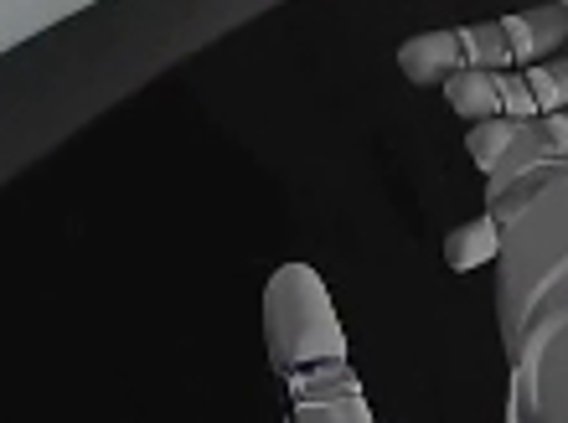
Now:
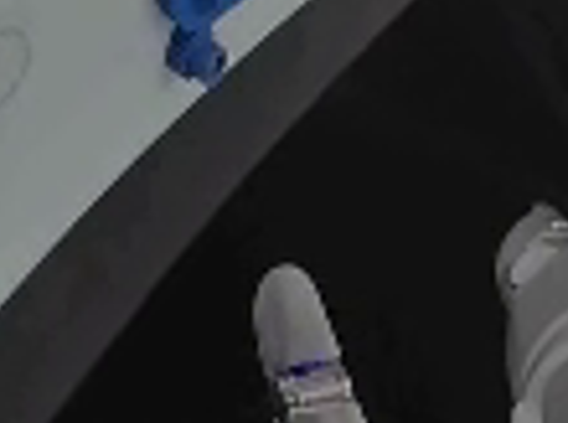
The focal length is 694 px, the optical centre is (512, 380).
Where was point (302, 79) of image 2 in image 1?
[106, 75]
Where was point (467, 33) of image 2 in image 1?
[333, 46]
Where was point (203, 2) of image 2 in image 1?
out of view
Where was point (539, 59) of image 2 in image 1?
[402, 96]
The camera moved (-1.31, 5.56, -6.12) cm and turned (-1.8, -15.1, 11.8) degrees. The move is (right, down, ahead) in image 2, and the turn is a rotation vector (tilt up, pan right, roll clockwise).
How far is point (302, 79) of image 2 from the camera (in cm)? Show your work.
Same point in image 1: (106, 75)
Lens distortion: too large to triangulate
Depth: about 44.0 cm
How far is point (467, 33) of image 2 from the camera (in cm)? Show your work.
Same point in image 1: (333, 46)
Lens distortion: too large to triangulate
Depth: about 105.2 cm
